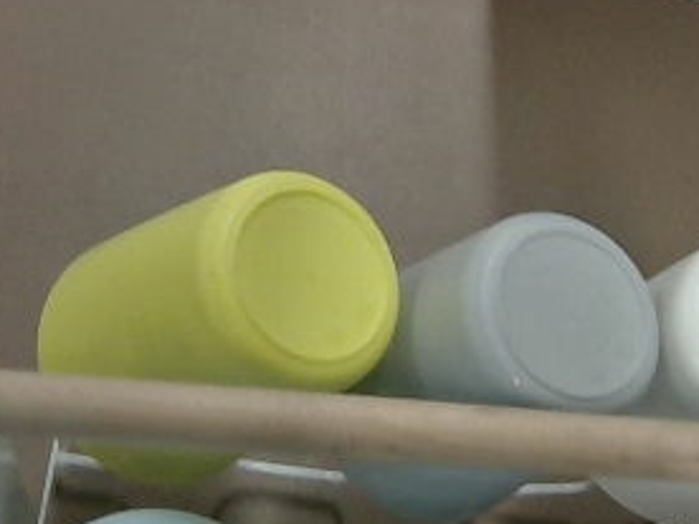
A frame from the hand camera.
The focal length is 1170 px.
What depth does the camera see the spot at (601, 178) at? Report lengths in metres.
Answer: Around 0.498 metres.
Quick one: depth of the spot at (680, 115)? Report lengths in metres.
Answer: 0.520 metres or so.
What's the z-distance of the spot at (543, 229) from the camera? Report lengths in metres.
Answer: The depth is 0.292 metres.
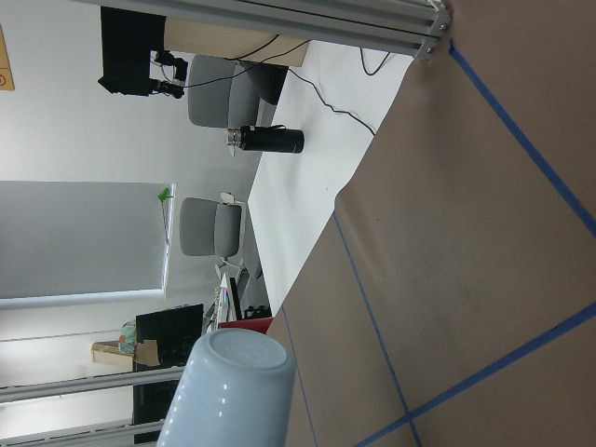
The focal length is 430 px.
What depth does the camera see the spot at (145, 90) at? Report lengths in metres.
Answer: Around 1.228 metres.
Quick one: depth of the spot at (435, 382)? Report lengths in metres.
Answer: 0.593 metres or so.
What's the z-distance of the spot at (554, 230) from the camera? Report lengths in metres.
Answer: The depth is 0.424 metres.
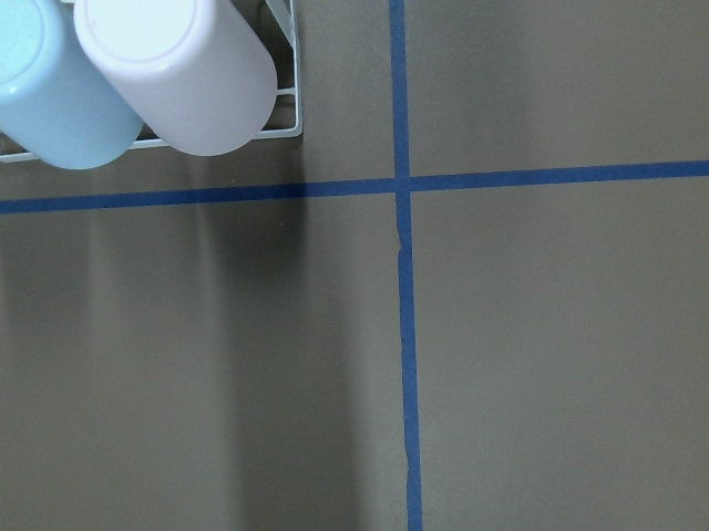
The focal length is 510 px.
What depth does the camera see the spot at (163, 261) at? Report lengths in metres.
Answer: Around 0.364 metres.
Quick one: depth of the spot at (569, 481)? Report lengths in metres.
Answer: 0.337 metres or so.
What's the z-distance of the spot at (181, 102) from the camera? Report lengths in metres.
Answer: The depth is 0.218 metres.
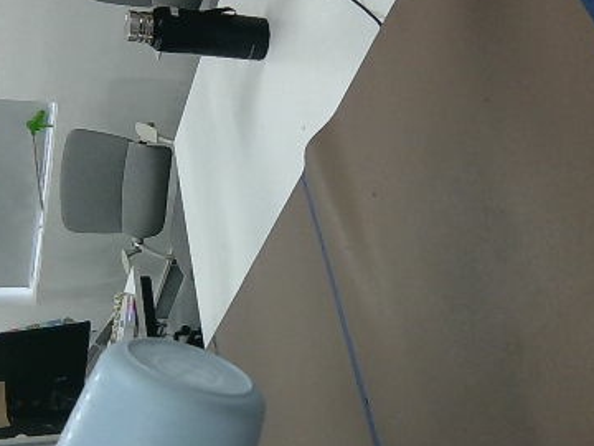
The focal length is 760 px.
What depth does the camera see the spot at (433, 443) at? Report lengths in metres.
Answer: Around 0.604 metres.
Quick one: depth of the spot at (360, 263)? Report lengths in metres.
Answer: 0.713 metres or so.
What's the z-distance of the spot at (306, 389) from the camera? Report lengths in metres.
Answer: The depth is 0.832 metres.
